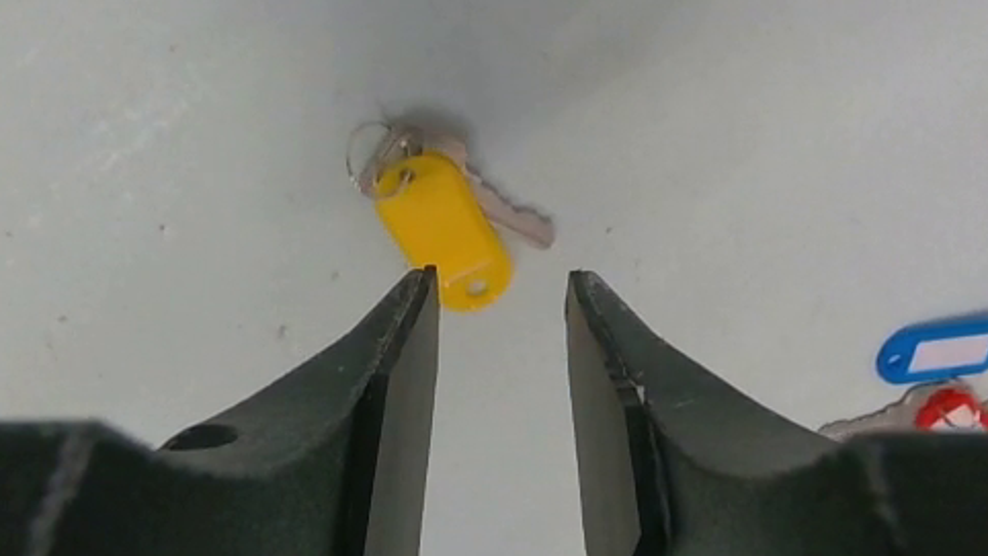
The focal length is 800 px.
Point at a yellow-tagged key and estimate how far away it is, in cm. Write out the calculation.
Pixel: (427, 204)
Endpoints: (404, 253), (480, 211)
Size in pixels = sqrt((480 - 404)^2 + (253 - 211)^2) = 87 px
Real size: about 2.0 cm
Distance = focal length * real size / size in pixels = 800 * 2.0 / 87 = 18.4 cm
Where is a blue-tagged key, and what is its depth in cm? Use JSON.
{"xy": [937, 351], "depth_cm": 25.9}
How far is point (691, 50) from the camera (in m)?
0.194
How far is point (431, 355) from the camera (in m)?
0.137
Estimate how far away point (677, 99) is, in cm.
19.9
